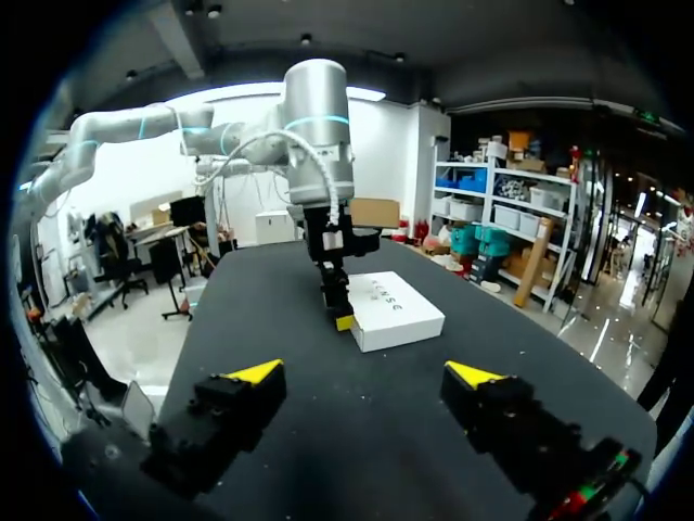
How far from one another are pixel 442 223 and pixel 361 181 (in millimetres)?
1500

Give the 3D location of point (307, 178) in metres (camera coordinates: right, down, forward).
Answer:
(-0.073, -0.131, 0.273)

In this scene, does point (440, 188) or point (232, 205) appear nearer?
point (232, 205)

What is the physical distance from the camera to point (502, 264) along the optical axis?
2.43 meters

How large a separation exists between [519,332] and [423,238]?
3.48m

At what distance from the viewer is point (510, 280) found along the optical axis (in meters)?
2.51

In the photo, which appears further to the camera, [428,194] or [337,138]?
[428,194]

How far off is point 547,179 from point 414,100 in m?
2.58

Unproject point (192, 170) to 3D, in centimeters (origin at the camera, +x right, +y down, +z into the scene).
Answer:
(-243.6, -153.6, 229.6)

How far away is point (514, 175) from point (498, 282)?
4.353 feet

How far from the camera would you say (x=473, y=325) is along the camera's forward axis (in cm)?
40.4

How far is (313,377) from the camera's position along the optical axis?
279 millimetres

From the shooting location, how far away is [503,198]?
2195 mm

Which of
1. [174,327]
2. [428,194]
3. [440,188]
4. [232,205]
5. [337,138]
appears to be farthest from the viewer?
[428,194]

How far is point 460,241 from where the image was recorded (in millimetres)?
2600

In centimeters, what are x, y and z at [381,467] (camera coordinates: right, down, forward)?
(1.8, 18.5, 16.5)

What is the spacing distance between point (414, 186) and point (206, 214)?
3051mm

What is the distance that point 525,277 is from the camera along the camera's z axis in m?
1.91

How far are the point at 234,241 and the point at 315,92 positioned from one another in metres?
2.25

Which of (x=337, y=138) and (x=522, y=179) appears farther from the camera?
(x=522, y=179)

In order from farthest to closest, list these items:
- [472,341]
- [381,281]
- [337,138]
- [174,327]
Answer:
[174,327] → [381,281] → [472,341] → [337,138]

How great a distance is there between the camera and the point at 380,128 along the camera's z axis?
3110 millimetres

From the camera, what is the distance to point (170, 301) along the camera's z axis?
175.7cm
